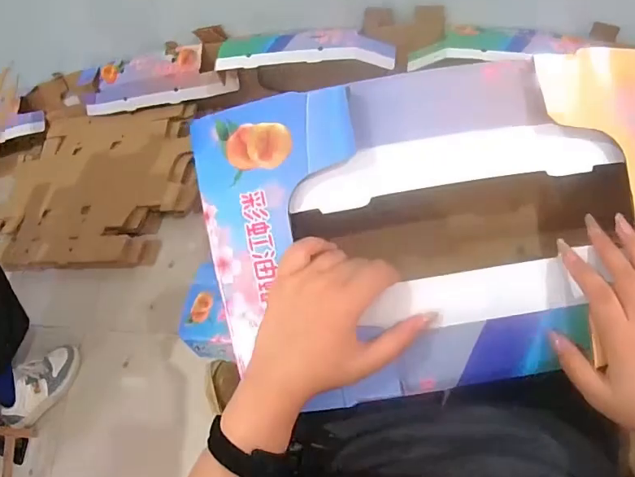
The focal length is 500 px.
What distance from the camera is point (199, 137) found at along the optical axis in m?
0.39

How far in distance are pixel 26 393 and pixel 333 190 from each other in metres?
1.05

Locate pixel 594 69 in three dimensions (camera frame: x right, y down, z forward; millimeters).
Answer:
(200, -137, 320)

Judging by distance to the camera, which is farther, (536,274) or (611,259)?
(536,274)

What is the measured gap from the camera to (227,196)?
15.09 inches

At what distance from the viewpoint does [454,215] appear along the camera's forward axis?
0.44 metres

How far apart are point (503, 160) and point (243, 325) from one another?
0.775ft

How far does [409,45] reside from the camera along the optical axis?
123.7cm

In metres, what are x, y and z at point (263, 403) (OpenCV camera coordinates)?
(-0.040, 0.115, 0.339)

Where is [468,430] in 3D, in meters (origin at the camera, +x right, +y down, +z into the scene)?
(0.133, 0.170, 0.406)

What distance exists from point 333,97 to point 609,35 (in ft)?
3.63

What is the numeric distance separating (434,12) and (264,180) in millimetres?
1027

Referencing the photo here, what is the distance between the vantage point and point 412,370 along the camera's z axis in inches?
14.63

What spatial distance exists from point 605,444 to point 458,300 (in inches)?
7.69

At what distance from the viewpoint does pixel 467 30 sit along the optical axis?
3.990ft

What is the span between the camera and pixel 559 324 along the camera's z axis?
35.0cm

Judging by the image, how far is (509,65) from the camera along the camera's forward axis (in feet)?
1.13

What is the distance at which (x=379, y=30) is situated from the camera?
1.23m

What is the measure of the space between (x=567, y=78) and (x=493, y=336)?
20.9cm
